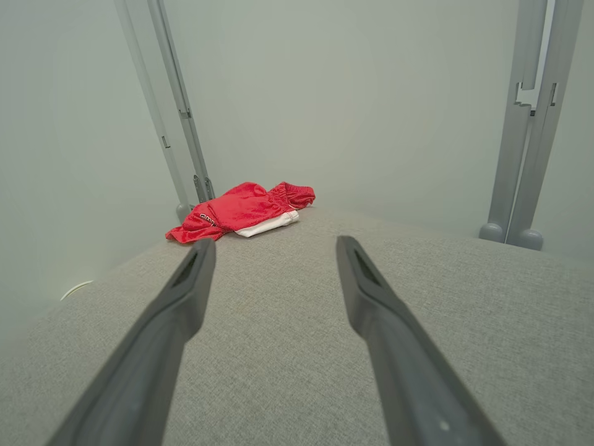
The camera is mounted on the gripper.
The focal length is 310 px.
(1) closer one? the spot at pixel column 250, row 253 / the spot at pixel column 30, row 192
Solution: The spot at pixel column 250, row 253
(2) Tell which is farther away: the spot at pixel column 494, row 367 or the spot at pixel column 466, row 163.
Solution: The spot at pixel column 466, row 163
(3) How far back from the lens is the spot at pixel column 112, row 69? In centimetres, please.
Solution: Approx. 71.8 cm
